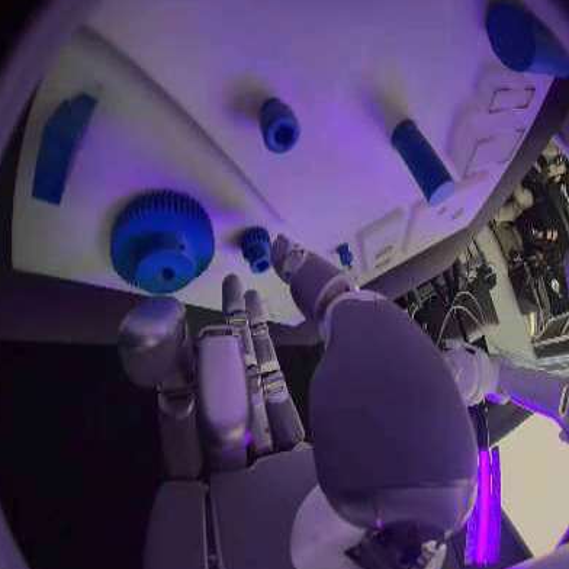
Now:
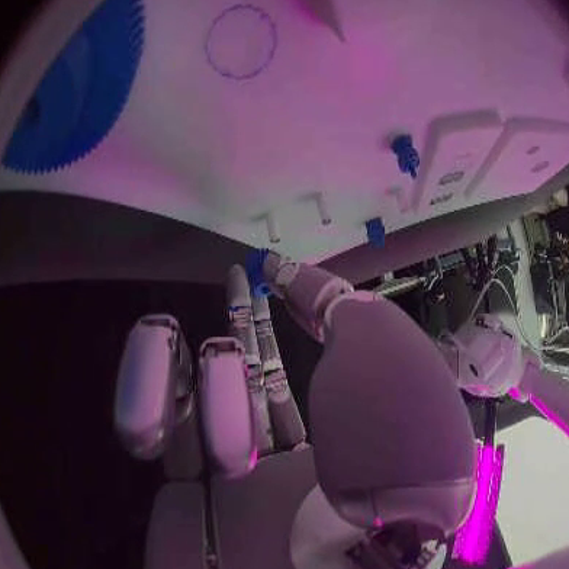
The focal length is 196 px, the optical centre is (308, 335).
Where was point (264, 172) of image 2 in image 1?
[260, 282]
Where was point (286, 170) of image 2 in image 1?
[272, 279]
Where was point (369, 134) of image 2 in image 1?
[318, 252]
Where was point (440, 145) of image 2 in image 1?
[366, 240]
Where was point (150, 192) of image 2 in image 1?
[194, 297]
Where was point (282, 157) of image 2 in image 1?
[270, 274]
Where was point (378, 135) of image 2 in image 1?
[323, 251]
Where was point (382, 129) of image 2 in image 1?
[325, 247]
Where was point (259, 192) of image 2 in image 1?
[257, 291]
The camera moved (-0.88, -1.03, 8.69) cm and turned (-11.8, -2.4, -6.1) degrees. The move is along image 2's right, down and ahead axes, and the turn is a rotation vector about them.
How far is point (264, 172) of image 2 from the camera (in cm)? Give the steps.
In image 1: (260, 282)
Lens distortion: too large to triangulate
Depth ≈ 10.2 cm
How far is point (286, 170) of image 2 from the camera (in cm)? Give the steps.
In image 1: (272, 279)
Lens distortion: too large to triangulate
Depth ≈ 10.6 cm
